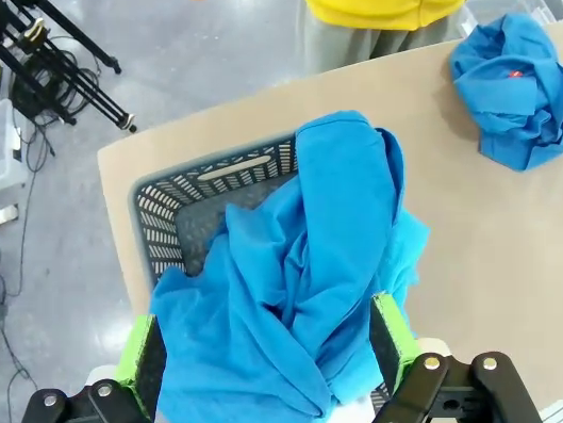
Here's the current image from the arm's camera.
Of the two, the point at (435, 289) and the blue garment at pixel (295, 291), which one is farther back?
The point at (435, 289) is further.
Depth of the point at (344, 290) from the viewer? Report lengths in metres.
I'd estimate 0.279m.
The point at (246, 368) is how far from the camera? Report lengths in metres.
Roughly 0.266m.
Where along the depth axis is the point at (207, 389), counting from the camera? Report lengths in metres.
About 0.261m.
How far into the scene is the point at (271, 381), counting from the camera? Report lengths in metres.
Depth: 0.256m.
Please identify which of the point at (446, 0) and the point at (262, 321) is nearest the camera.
It's the point at (262, 321).
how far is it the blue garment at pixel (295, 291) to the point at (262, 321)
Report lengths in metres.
Somewhere around 0.038m.
